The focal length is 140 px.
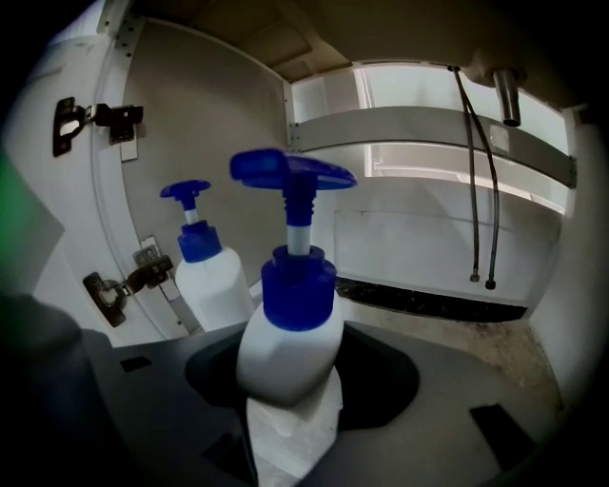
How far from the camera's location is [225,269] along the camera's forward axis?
90 millimetres

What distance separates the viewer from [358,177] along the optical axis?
33.7cm

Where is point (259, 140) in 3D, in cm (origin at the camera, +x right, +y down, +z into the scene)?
(-9.0, -21.9, 24.6)

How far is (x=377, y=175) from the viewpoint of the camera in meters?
0.315

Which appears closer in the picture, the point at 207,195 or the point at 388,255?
the point at 207,195

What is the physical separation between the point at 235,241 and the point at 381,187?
354mm

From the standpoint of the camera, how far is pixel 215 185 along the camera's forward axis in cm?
19.1

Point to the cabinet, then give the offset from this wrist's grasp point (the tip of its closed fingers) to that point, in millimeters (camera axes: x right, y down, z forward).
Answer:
[428,238], offset (330, -78, 197)

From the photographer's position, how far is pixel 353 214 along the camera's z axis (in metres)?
0.379

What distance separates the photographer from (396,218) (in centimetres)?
33.0

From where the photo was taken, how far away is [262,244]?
304mm

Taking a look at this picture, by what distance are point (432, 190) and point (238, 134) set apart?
1.415 ft

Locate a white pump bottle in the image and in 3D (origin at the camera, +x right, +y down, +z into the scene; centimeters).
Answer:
(289,333), at (-0.6, 3.8, 5.9)

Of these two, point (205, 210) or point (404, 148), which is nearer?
point (205, 210)

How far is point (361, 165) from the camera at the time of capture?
0.321 meters

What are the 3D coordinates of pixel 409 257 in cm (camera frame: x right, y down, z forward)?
(29.2, 2.6, 34.4)

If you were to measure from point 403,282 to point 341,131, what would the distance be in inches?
17.52

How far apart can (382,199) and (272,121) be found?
32.4 centimetres

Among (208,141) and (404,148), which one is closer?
(208,141)
